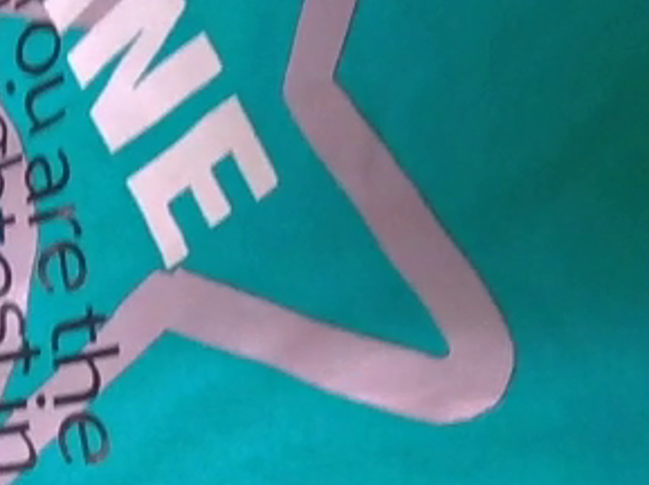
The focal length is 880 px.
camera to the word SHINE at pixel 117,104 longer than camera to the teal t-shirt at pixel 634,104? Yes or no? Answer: Yes
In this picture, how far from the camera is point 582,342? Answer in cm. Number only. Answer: 14.9
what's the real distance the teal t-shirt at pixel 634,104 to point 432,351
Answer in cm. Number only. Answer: 5.4
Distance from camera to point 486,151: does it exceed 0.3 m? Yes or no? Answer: No
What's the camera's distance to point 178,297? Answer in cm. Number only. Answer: 18.4
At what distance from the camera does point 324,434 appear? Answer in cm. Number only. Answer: 16.6
